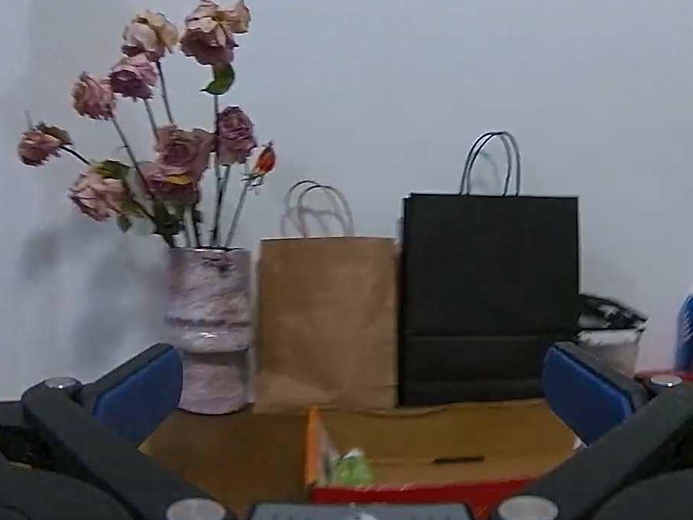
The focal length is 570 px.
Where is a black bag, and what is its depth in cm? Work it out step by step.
Location: (487, 265)
Opposite edges: (400, 279), (579, 279)
Size in the image = 579 - 400 = 179 px
Real size ≈ 25.7 cm
Distance from the camera = focal length * real size / size in the image = 570 * 25.7 / 179 = 81.8 cm
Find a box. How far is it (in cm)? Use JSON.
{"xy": [453, 454], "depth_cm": 58.7}
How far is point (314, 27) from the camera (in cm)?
91.5
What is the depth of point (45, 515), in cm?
5.2
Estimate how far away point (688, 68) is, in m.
0.91
